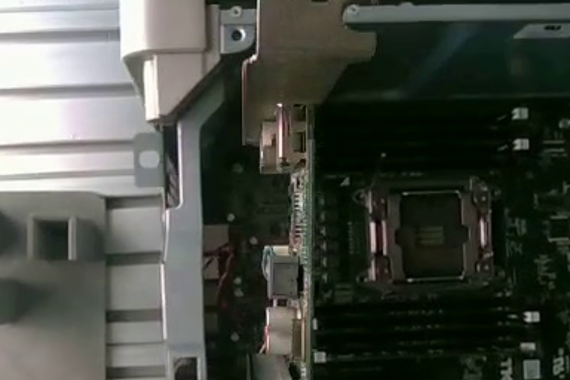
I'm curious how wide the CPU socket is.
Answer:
8.4 cm
